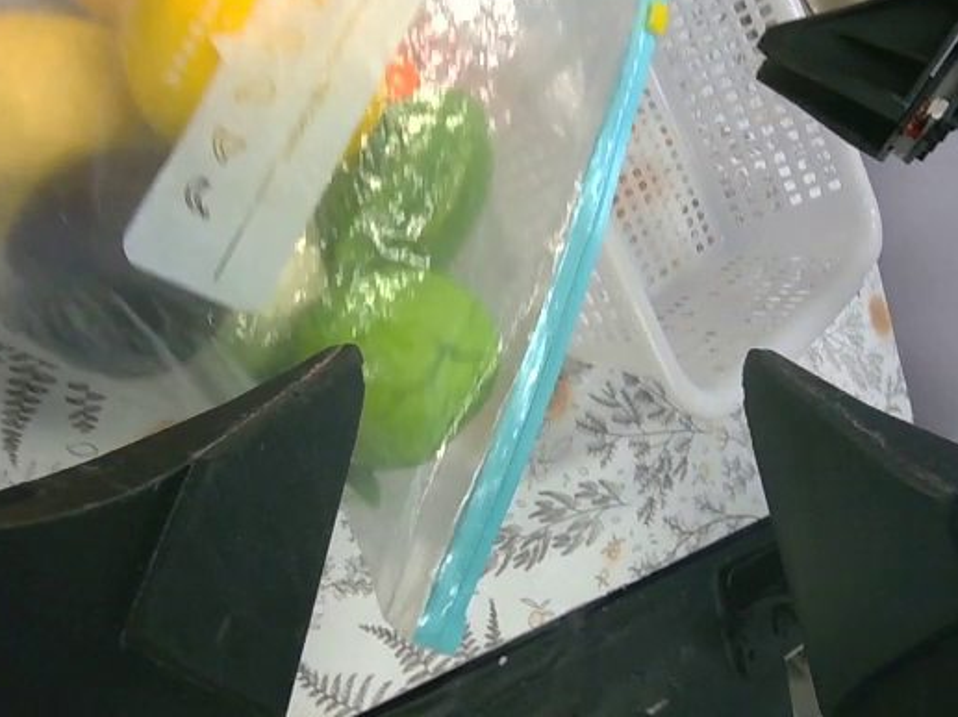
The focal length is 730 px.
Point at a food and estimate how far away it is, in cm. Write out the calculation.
Location: (427, 336)
Opposite edges: (357, 277), (449, 435)
Span in the image = sqrt((449 - 357)^2 + (435 - 277)^2) = 183 px
Actual span ≈ 5.7 cm
Distance from the camera = focal length * actual span / span in the image = 730 * 5.7 / 183 = 22.7 cm
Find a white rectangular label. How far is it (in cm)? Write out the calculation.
Location: (221, 221)
Opposite edges: (214, 81), (346, 148)
Span in the image = sqrt((346 - 214)^2 + (148 - 81)^2) = 148 px
Actual span ≈ 3.9 cm
Distance from the camera = focal length * actual span / span in the image = 730 * 3.9 / 148 = 19.2 cm
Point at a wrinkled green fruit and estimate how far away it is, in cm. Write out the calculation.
Location: (406, 199)
Opposite edges: (399, 102), (409, 263)
Span in the image = sqrt((409 - 399)^2 + (263 - 102)^2) = 161 px
Actual span ≈ 5.0 cm
Distance from the camera = focal length * actual span / span in the image = 730 * 5.0 / 161 = 22.7 cm
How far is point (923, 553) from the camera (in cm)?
7.8
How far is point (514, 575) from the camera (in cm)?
36.6
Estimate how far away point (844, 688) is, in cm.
10.0
